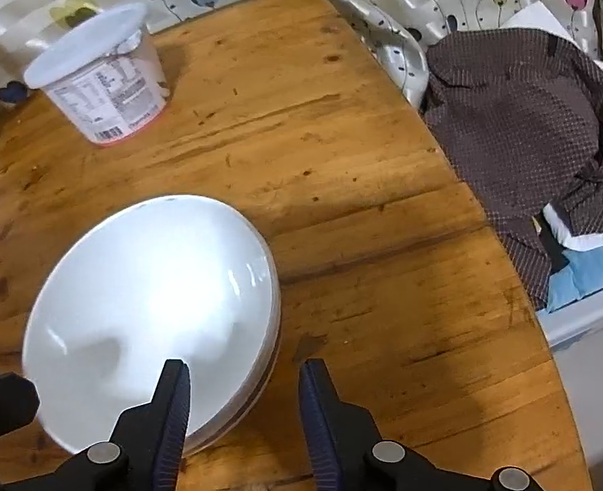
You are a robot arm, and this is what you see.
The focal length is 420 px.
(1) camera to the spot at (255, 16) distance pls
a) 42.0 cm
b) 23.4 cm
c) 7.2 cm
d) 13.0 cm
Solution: a
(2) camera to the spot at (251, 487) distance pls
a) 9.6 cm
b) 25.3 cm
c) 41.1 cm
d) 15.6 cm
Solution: d
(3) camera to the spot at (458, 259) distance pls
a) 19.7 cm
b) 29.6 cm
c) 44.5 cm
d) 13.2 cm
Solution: a
